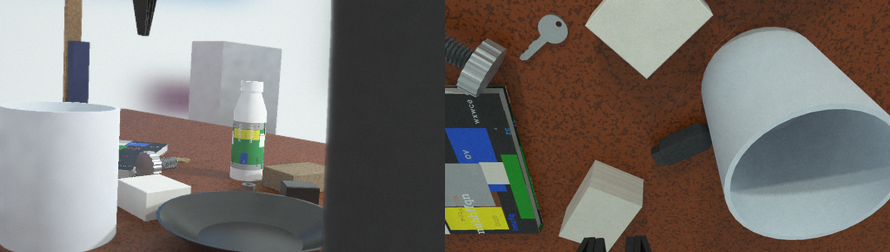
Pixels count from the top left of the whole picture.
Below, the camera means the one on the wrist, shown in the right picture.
Operator: Could you estimate how far the block seen at <647, 28> is from the fingertips of the gripper in millimetres?
Robot: 145 mm
Operator: whats the distance to the mug from the gripper fingers
I need it in millimetres.
Robot: 192 mm
Operator: What distance is the key from the camera at in millimetres?
Robot: 231 mm
Operator: Should you shift left or right to be lined up with the key?
Robot: Left
